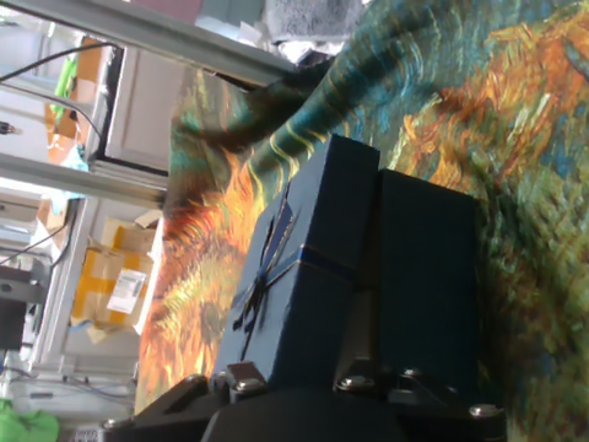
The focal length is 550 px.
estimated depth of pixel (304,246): 281 mm
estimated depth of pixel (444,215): 324 mm
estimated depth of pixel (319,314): 273 mm
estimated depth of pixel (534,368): 281 mm
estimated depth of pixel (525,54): 330 mm
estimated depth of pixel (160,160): 1917 mm
